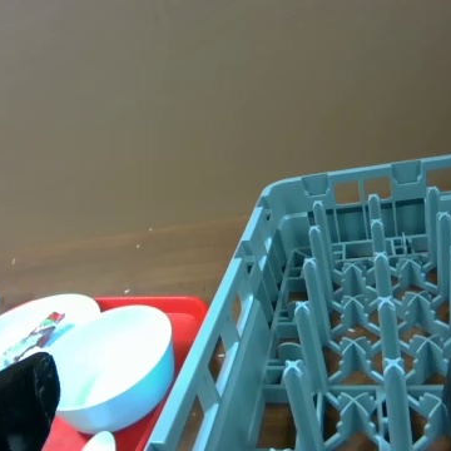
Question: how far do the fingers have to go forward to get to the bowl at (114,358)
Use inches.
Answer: Roughly 8.9 in ahead of the tips.

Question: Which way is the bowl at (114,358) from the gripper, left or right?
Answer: For the bowl at (114,358), it's left.

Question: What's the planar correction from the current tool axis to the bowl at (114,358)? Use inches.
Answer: You'd move 5.2 in left and 8.0 in down.

